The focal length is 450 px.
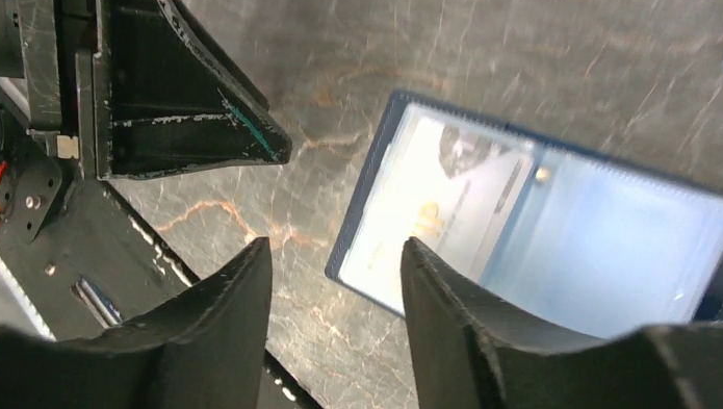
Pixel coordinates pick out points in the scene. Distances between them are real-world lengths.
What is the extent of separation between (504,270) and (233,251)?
6.11 inches

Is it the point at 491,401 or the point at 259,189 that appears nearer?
the point at 491,401

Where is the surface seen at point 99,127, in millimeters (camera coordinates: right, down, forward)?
(-93, -27, 154)

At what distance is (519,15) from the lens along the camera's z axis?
0.687 feet

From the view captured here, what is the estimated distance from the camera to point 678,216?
17.4cm

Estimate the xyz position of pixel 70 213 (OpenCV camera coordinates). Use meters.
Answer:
(-0.220, 0.007, 0.328)

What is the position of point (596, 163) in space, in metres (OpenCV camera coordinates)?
(0.096, -0.017, 0.187)

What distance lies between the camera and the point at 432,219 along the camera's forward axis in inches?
8.26

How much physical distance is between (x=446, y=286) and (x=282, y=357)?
0.177 metres

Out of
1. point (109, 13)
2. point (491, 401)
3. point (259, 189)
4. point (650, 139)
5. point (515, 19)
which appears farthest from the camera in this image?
point (259, 189)

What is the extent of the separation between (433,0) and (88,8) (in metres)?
0.156

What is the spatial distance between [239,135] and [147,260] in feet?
0.502

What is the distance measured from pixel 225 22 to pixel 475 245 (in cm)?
20.6

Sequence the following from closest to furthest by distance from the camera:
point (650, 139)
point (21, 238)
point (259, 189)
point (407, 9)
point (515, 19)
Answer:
point (650, 139) < point (515, 19) < point (407, 9) < point (259, 189) < point (21, 238)

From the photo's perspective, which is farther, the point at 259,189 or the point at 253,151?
the point at 259,189

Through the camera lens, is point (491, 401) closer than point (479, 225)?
Yes

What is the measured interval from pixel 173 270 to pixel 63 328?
0.112 meters

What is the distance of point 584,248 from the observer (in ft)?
0.609

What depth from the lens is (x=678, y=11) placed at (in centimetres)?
18.5

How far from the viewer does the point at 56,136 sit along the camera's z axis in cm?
15.5

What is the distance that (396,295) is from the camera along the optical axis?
21.5 cm

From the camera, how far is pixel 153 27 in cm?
15.3

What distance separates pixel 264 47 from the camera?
0.265m
